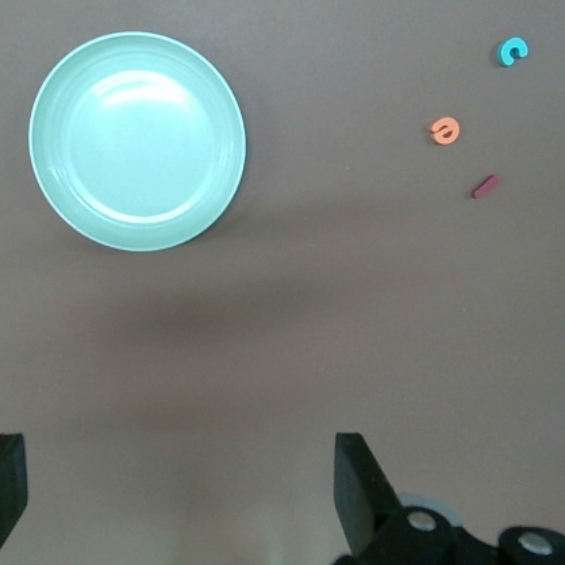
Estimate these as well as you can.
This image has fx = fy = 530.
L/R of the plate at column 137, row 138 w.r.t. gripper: left
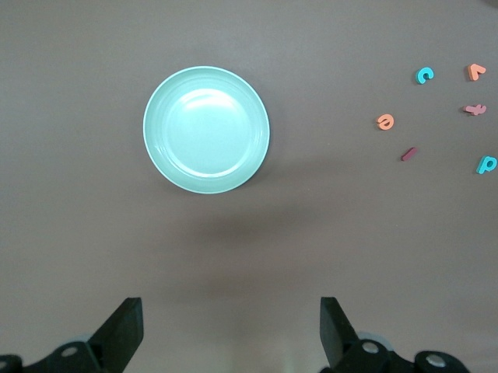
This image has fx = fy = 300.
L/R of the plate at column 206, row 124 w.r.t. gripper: left
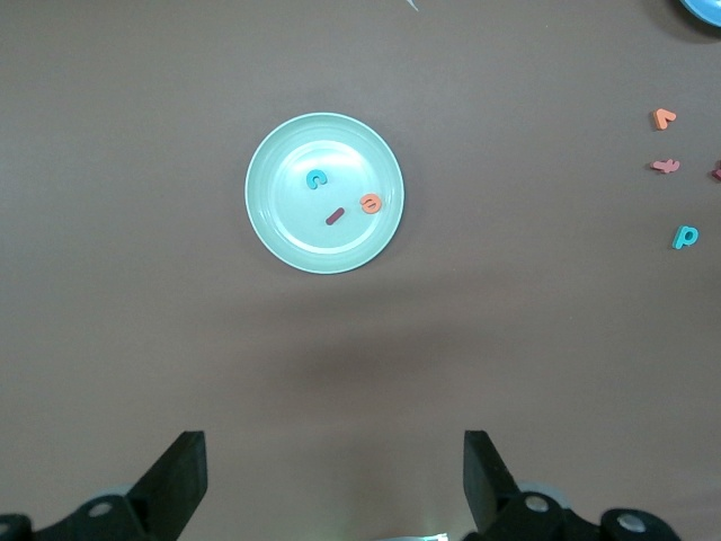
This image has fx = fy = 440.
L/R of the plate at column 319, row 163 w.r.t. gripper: left
